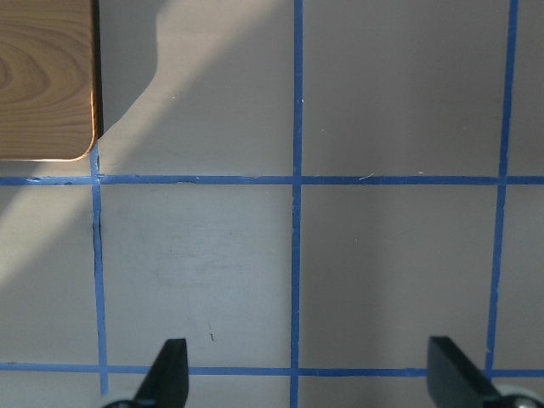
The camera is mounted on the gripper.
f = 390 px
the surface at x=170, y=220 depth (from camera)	47.3 cm.
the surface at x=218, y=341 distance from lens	48.8 cm.
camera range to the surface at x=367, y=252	47.3 cm.
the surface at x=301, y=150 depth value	46.2 cm.
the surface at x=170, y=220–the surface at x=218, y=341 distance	16.1 cm.
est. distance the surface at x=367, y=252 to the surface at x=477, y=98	21.8 cm.
